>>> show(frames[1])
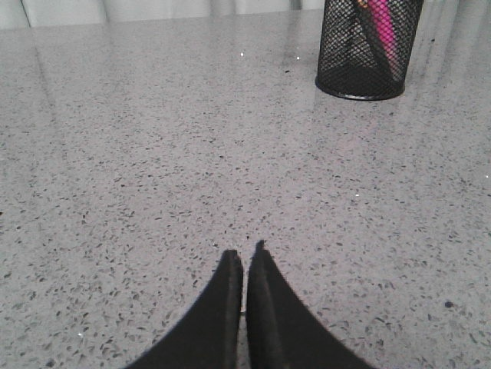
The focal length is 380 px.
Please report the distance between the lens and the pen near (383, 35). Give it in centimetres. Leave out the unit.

30.3

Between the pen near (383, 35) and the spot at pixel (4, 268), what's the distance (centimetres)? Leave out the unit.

29.6

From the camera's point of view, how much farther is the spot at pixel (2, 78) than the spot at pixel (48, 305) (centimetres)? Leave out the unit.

21.5

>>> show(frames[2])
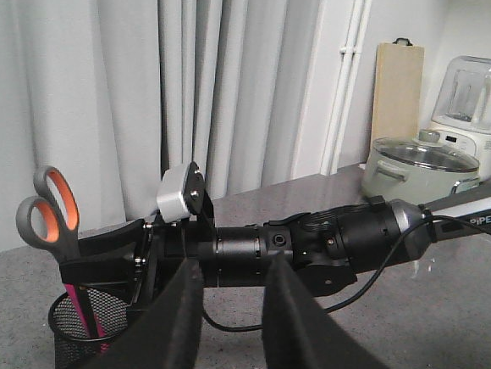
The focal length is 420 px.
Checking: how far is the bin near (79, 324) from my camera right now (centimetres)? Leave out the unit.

40.9

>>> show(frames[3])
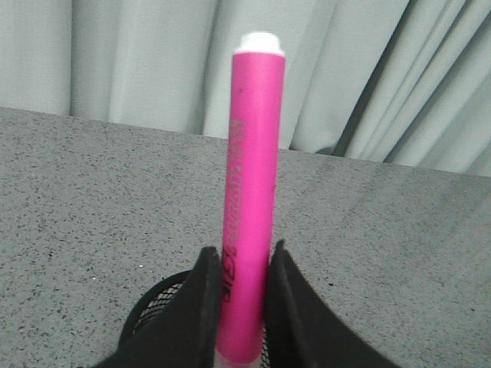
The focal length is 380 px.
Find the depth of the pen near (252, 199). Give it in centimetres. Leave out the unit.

9.7

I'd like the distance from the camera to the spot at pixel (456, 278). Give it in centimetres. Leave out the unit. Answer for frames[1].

16.8

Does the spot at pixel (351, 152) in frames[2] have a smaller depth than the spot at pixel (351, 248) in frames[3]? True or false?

False

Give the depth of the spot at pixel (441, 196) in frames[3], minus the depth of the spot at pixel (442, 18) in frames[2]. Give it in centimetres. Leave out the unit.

-80.1

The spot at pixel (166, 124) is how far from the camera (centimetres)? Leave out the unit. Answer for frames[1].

29.2

